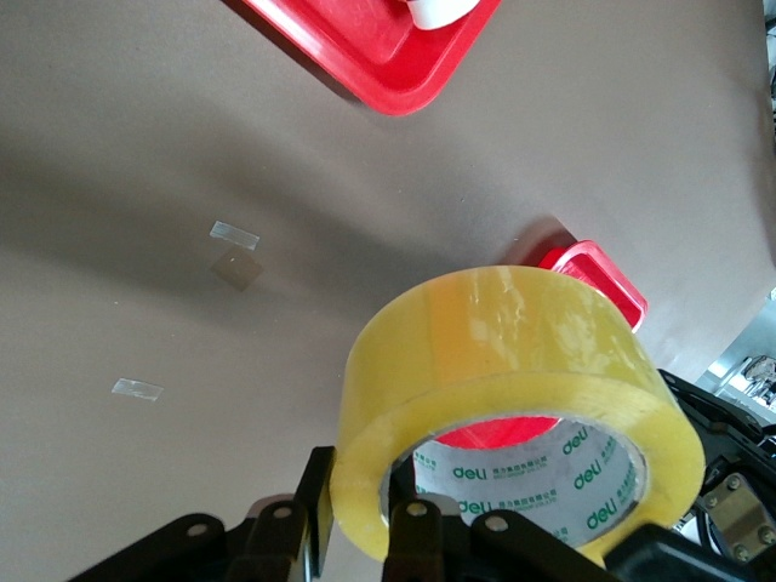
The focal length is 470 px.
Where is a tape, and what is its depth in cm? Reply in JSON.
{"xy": [475, 346], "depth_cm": 12.2}
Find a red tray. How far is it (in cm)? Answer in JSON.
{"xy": [394, 66], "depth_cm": 28.9}
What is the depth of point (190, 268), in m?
0.302
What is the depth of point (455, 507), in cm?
13.3
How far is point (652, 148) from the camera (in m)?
0.486
